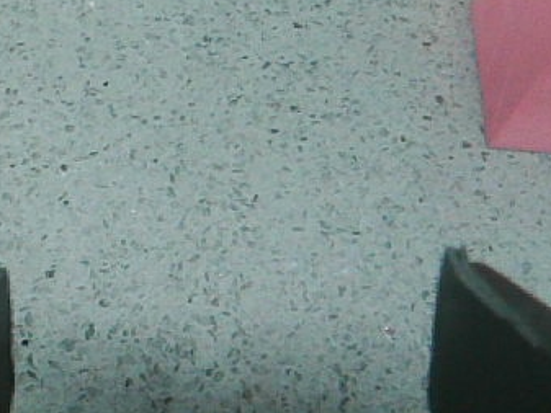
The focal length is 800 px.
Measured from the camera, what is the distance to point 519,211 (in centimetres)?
25.0

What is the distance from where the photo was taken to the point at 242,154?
24.4 centimetres

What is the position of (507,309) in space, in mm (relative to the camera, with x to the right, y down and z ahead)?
(27, 12, 99)

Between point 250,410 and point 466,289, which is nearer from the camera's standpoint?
point 466,289

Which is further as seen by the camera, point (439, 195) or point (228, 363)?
point (439, 195)

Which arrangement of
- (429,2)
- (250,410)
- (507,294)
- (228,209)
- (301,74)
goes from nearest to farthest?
(507,294) < (250,410) < (228,209) < (301,74) < (429,2)

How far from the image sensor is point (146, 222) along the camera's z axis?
230mm

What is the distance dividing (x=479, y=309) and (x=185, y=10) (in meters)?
0.189

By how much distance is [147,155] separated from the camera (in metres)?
0.240

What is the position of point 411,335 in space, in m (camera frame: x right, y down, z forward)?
(0.037, 0.035, 0.227)

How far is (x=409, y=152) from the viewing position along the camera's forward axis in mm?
253

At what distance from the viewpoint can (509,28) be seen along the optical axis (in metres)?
0.247

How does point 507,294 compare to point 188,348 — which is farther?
point 188,348

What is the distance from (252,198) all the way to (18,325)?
0.075 metres

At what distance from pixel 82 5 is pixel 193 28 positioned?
0.038 meters

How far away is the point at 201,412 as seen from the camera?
0.210m

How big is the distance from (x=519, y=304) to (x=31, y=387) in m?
0.144

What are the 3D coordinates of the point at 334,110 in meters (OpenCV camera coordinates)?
(0.019, -0.031, 0.256)

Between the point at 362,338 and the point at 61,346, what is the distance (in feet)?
0.264

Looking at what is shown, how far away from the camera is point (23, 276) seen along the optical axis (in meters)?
0.218

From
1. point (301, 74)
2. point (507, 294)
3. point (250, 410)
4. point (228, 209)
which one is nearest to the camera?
point (507, 294)

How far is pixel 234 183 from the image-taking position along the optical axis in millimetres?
240

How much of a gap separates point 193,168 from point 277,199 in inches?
1.05
